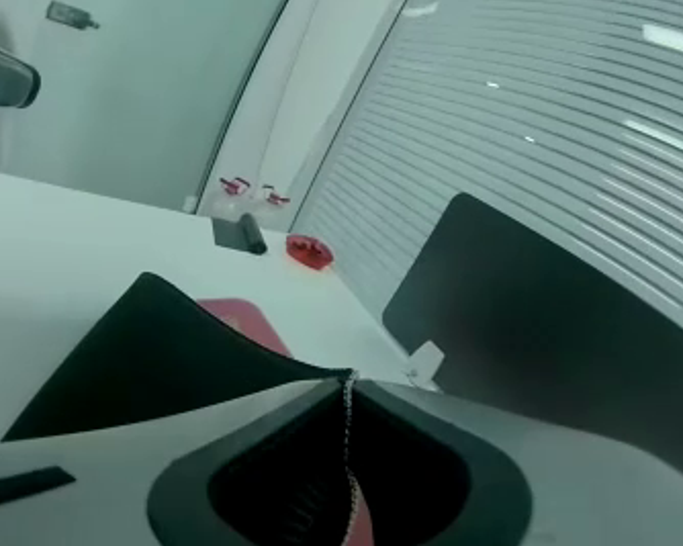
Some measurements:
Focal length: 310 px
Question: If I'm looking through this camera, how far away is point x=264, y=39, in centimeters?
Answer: 121.7cm

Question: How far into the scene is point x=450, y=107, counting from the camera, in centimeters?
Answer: 46.4cm

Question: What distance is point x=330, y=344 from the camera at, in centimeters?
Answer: 41.7cm

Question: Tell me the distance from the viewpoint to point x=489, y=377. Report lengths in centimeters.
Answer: 35.9cm

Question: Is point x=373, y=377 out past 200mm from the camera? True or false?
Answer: true

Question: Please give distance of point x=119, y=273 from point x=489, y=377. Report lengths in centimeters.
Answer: 46.6cm

